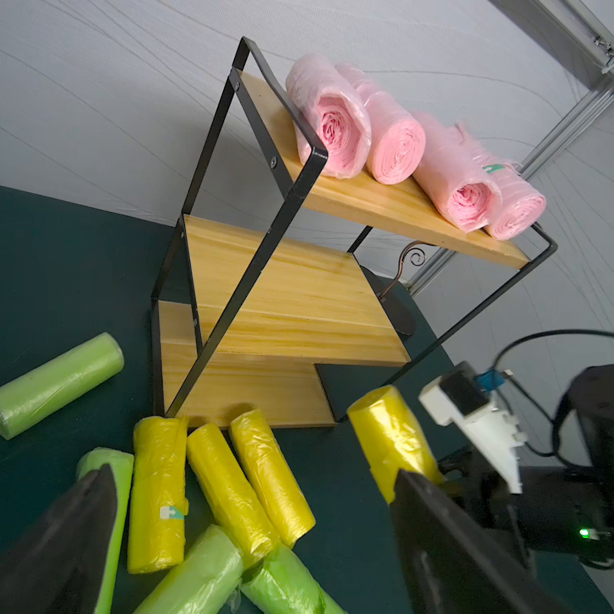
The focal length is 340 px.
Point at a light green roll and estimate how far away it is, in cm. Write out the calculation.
Pixel: (34, 395)
Edge pixels: (44, 364), (67, 403)
Size in the image = sqrt((67 - 44)^2 + (403 - 364)^2) = 45 px
True size ≈ 4.8 cm
Depth = focal length * true size / size in the image = 340 * 4.8 / 45 = 36.3 cm
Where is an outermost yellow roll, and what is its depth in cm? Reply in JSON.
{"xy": [256, 444], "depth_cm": 41.6}
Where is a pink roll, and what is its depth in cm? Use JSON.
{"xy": [324, 94], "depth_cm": 21.7}
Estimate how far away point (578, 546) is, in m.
0.236
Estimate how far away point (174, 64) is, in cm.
52.8
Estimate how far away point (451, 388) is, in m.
0.273
